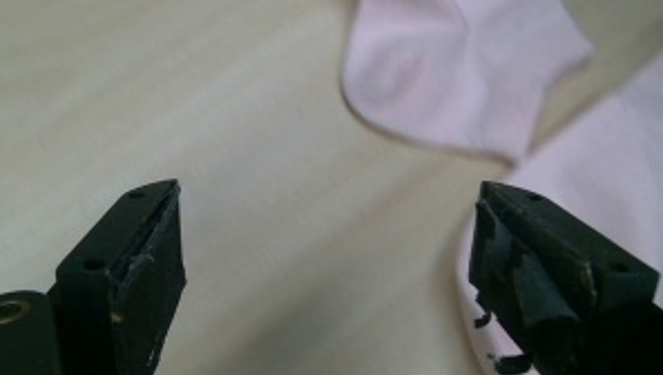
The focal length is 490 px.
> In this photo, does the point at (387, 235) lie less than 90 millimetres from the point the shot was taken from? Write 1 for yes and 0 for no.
0
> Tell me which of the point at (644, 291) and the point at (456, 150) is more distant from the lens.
The point at (456, 150)
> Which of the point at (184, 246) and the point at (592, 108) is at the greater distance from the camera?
The point at (592, 108)
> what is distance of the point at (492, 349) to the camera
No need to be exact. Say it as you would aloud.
One hundred fifty-three millimetres
